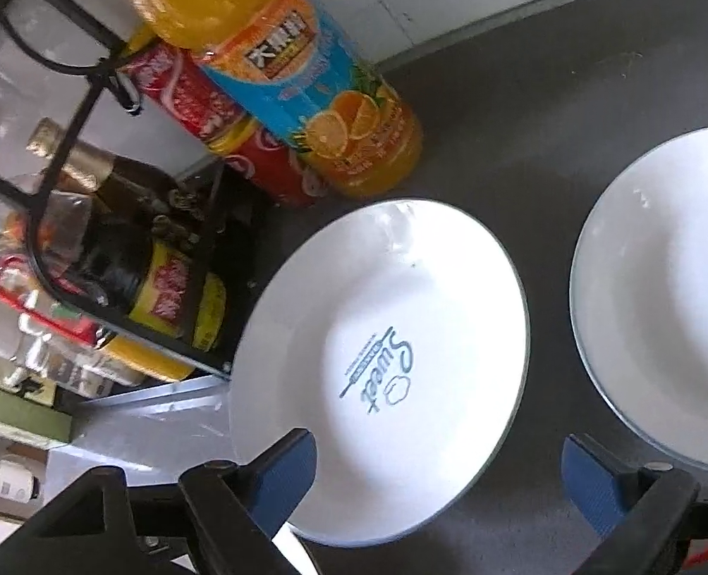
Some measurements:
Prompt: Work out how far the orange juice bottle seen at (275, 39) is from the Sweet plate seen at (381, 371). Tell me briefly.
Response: About 209 mm, straight-line.

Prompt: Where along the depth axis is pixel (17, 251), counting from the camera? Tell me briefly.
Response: I'd estimate 305 mm.

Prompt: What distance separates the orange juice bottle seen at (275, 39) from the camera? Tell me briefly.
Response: 275 mm from the camera.

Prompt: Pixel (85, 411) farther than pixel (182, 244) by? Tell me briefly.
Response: It's 156 mm deeper.

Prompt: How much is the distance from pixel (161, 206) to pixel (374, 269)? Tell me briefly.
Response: It's about 190 mm.

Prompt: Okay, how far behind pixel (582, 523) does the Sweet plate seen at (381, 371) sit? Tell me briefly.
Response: by 105 mm

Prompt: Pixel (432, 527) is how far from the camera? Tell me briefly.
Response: About 262 mm from the camera.

